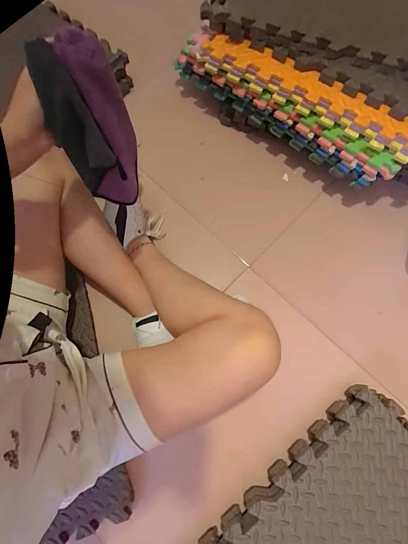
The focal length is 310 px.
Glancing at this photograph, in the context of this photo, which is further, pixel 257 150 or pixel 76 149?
pixel 257 150

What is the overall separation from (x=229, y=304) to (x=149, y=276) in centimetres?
21.4

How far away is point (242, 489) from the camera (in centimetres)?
62.6

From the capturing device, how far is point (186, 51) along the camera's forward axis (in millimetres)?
798

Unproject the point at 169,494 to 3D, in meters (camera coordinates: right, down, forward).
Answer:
(-0.071, 0.456, 0.633)

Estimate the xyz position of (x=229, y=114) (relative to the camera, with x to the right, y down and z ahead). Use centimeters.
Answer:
(7.1, -43.6, 85.4)

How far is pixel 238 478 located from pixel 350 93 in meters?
0.878

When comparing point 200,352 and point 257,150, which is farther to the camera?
point 257,150

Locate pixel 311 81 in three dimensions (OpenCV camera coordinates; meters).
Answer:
(0.251, -0.444, 0.720)

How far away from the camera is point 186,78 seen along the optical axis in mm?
867

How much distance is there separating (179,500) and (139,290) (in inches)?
17.18

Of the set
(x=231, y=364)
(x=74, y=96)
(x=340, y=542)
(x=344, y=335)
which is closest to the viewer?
(x=74, y=96)

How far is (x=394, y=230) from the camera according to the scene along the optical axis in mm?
828

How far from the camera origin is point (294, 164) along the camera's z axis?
851 mm

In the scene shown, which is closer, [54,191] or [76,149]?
[76,149]

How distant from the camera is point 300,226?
2.691ft

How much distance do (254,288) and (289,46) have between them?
0.559 metres

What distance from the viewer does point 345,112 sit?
701mm

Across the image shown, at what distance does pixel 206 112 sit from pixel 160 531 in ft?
3.370

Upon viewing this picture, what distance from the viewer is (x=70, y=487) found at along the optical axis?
43.3 centimetres

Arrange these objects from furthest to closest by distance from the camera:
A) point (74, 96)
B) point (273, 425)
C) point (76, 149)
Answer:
1. point (273, 425)
2. point (76, 149)
3. point (74, 96)

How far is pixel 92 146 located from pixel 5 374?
286mm

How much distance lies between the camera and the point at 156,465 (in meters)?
0.650
